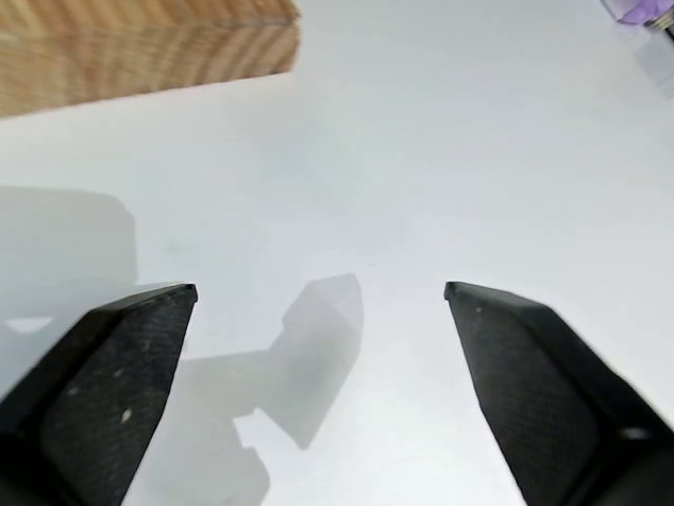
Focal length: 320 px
Operator: Give me the depth of point (250,81). (Unit: cm) No need to be exact. Return JSON.
Robot: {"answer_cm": 15}
Operator: Which is the more distant of point (468,338) and point (387,380)? Return JSON.
Robot: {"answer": "point (387,380)"}
Operator: Work out whether point (417,394) or point (150,425) is the more distant one. Return JSON.
Robot: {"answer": "point (417,394)"}
Operator: Roughly how far is point (417,394) from point (241,226) in the actual scene? (Unit: cm) No need to be exact. Return JSON.
Robot: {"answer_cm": 10}
Operator: Work out how far point (241,226) is from the camera's viewpoint. (Unit: cm) No need to be exact. Return JSON.
Robot: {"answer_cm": 13}
Operator: Tell me how far into the scene point (67,194) sits, measured from the camera. (Unit: cm) No need to be exact. Return JSON.
Robot: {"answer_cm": 11}
